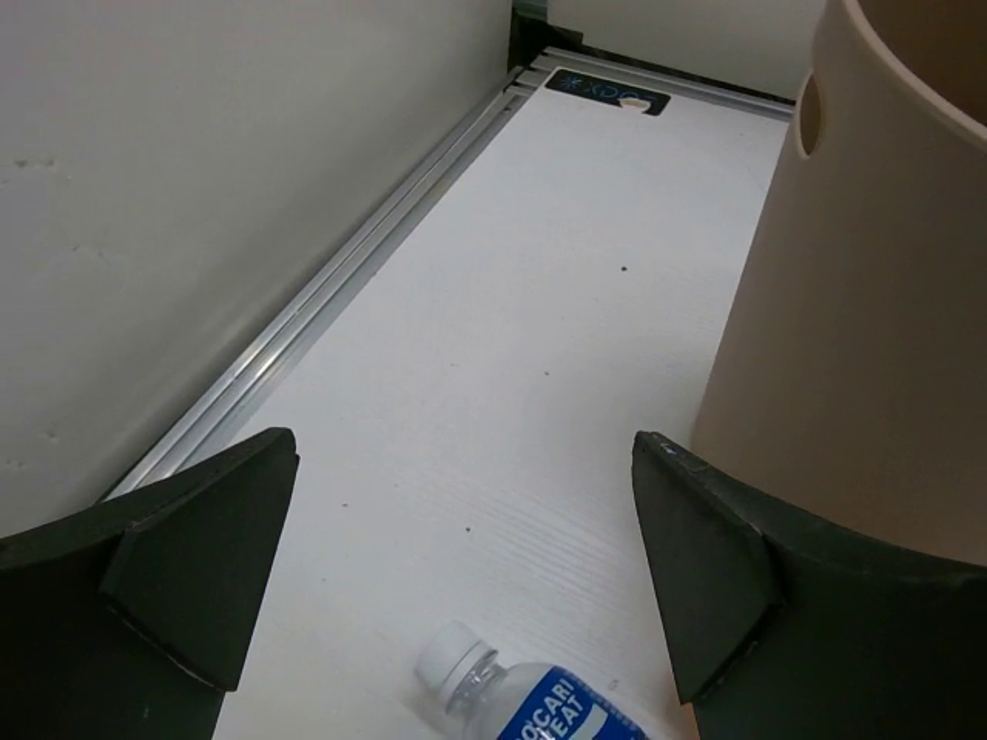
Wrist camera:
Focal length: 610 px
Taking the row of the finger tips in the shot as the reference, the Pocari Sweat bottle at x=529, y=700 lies below it.
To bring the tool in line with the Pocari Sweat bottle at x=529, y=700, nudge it right.
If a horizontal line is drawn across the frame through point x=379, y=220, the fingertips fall below it.
